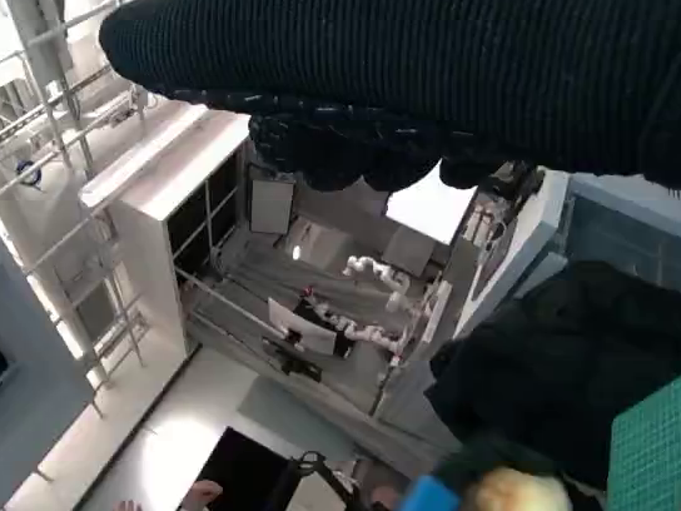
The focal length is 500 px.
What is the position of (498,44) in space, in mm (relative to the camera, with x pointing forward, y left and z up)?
(62, -20, 26)

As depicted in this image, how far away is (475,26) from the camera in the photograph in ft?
0.205

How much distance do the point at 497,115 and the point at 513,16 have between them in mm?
12

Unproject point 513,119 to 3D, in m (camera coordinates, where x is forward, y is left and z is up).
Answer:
(0.065, -0.023, 0.018)

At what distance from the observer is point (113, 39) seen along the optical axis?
83mm

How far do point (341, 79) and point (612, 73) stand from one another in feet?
0.113

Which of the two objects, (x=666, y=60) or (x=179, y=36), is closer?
(x=666, y=60)

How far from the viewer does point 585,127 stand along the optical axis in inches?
2.46

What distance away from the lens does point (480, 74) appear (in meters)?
0.064

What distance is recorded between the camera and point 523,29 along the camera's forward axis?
0.199 ft

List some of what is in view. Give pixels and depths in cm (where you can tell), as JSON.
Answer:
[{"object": "glove", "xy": [458, 51], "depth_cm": 6.4}, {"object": "roll", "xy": [520, 504]}]

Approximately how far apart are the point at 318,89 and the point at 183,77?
0.078 ft

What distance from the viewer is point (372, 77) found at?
0.069 m

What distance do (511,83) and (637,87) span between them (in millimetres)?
14

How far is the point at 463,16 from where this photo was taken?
6.3 cm

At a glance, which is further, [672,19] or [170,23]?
[170,23]

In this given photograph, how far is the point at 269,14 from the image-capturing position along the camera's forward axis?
0.233 ft
